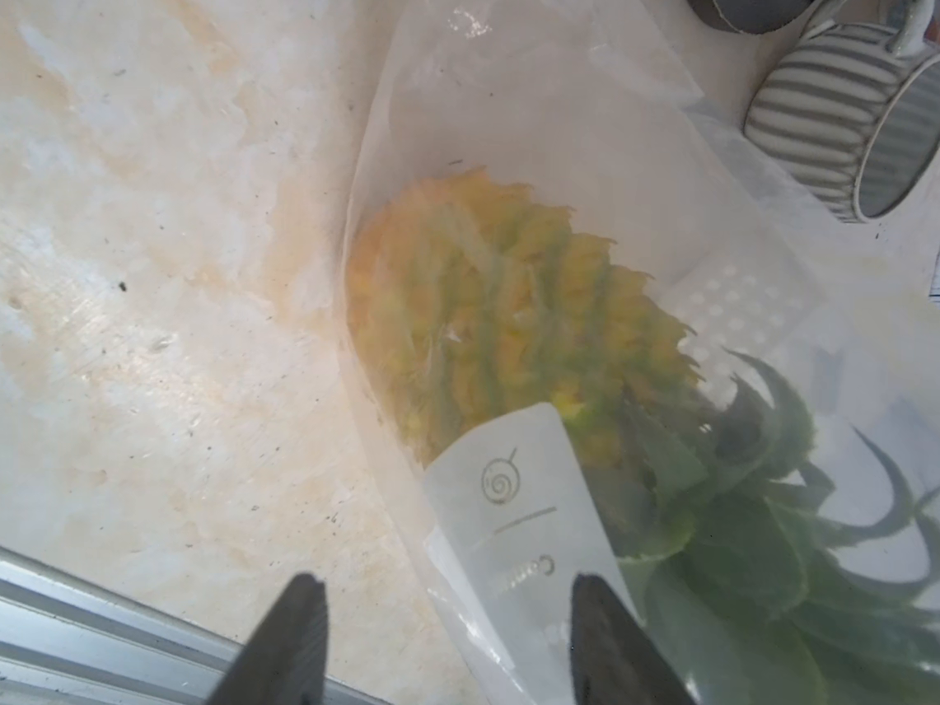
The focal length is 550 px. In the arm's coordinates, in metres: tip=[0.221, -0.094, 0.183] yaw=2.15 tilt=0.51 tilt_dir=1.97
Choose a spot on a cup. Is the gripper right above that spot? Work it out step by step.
Cup: pixel (850, 111)
Spot straight below the gripper: (222, 199)
Offset right in the picture ≈ 0.306 m
Offset up in the picture ≈ 0.007 m
Picture right, in the arm's axes = (cos(yaw), sin(yaw)) = (cos(2.15), sin(2.15)) = (-0.547, 0.837)
Picture up, in the arm's axes = (-sin(yaw), cos(yaw)) = (-0.837, -0.547)
Move = offset right × picture right + offset up × picture up = 0.306 × (-0.547, 0.837) + 0.007 × (-0.837, -0.547) = (-0.173, 0.252) m
Goal = tip + move = (0.221, -0.094) + (-0.173, 0.252) = (0.048, 0.158) m
Distance to move = √((-0.173)² + 0.252²) = 0.306 m
Lined up (within 0.02 m)? 0.306 ≥ 0.02, so no
